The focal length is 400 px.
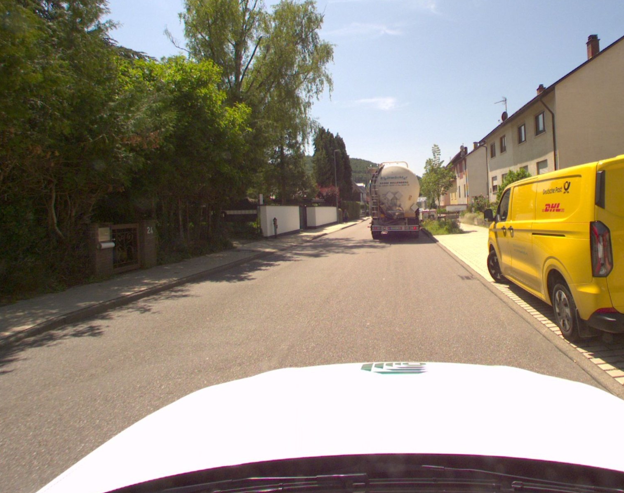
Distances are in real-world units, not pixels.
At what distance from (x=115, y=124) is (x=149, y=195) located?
2.84 m

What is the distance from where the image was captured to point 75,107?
8.58 metres

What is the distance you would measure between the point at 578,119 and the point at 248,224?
18.1 m

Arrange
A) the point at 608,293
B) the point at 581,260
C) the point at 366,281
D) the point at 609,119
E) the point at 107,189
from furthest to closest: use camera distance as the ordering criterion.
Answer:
the point at 609,119, the point at 107,189, the point at 366,281, the point at 581,260, the point at 608,293

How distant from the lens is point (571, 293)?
12.3 ft

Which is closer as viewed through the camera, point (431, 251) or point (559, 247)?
point (559, 247)

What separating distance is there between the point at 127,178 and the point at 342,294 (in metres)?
5.93

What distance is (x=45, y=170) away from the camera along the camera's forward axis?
854 centimetres

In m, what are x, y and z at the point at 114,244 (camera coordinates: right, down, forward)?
(-4.45, -0.10, 10.48)

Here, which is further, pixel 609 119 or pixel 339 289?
pixel 609 119

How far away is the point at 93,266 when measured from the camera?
10.1 meters

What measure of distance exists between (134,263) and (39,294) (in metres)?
3.17

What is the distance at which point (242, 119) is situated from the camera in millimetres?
14198

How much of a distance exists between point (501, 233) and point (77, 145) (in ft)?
28.9

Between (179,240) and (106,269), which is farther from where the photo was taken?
(179,240)

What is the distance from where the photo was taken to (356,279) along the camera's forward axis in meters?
8.93

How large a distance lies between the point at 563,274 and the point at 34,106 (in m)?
8.72

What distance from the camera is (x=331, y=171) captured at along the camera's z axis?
183ft

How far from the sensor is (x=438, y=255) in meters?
12.5

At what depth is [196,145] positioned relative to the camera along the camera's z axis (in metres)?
12.0

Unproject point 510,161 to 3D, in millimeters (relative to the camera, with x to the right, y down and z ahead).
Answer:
(14457, -6002, 26442)

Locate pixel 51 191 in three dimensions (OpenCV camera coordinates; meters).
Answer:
(-4.87, -1.10, 8.80)

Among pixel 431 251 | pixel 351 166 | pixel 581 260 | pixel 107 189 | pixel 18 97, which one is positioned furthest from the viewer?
pixel 351 166
